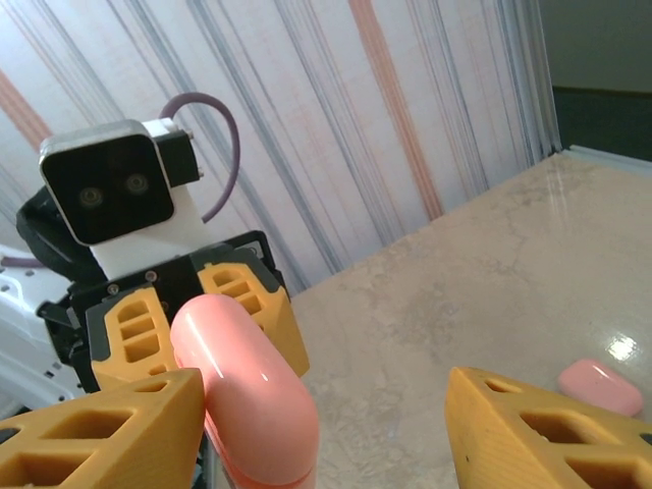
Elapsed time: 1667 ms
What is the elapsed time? 1667 ms
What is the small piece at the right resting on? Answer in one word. Table
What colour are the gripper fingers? The gripper fingers are yellow-orange.
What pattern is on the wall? The wall has a pattern of stripes.
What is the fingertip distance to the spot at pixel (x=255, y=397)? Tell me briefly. Something like 17 millimeters.
